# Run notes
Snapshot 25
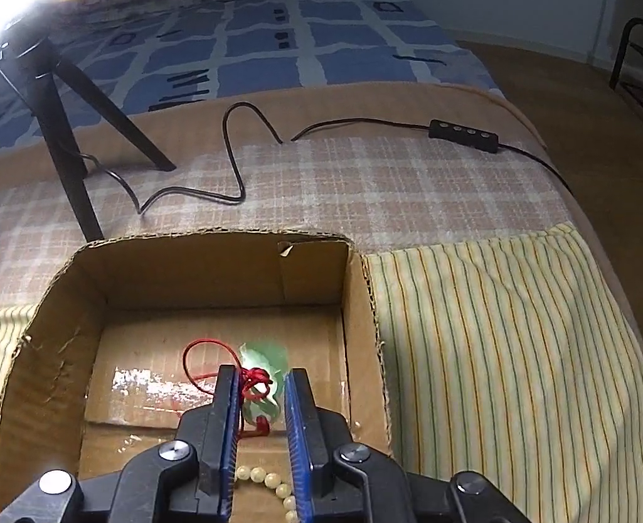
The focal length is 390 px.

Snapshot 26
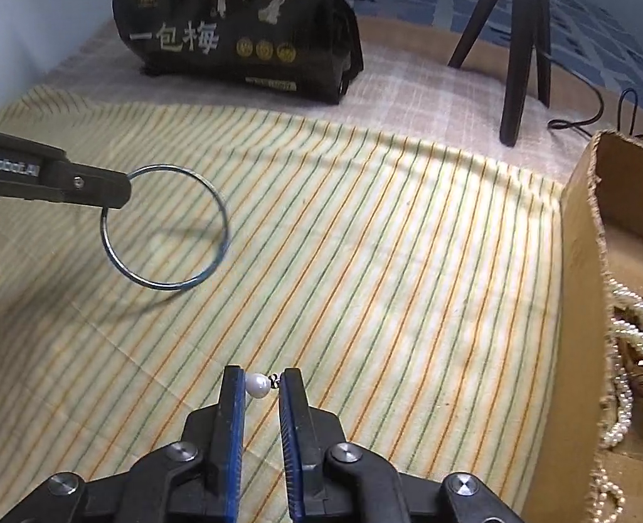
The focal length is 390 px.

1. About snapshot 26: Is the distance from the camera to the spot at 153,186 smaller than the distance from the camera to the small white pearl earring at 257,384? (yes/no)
No
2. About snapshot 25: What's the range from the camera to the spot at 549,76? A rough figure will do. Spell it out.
One hundred twenty-four centimetres
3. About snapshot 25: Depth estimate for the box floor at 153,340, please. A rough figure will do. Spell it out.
Twenty-two centimetres
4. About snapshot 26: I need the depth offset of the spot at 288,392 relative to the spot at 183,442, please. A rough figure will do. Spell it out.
Three centimetres
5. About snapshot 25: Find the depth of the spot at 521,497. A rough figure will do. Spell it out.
Sixteen centimetres
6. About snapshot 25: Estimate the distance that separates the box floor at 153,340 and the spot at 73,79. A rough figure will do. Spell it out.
Twenty-one centimetres
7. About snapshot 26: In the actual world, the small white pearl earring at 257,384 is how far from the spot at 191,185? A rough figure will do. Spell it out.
Sixteen centimetres
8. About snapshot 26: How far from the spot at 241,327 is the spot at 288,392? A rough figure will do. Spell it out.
Eight centimetres
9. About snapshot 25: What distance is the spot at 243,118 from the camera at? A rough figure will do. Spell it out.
Thirty-eight centimetres
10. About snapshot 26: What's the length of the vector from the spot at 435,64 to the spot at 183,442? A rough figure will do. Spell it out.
Thirty-nine centimetres
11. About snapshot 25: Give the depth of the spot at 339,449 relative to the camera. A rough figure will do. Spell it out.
Eight centimetres
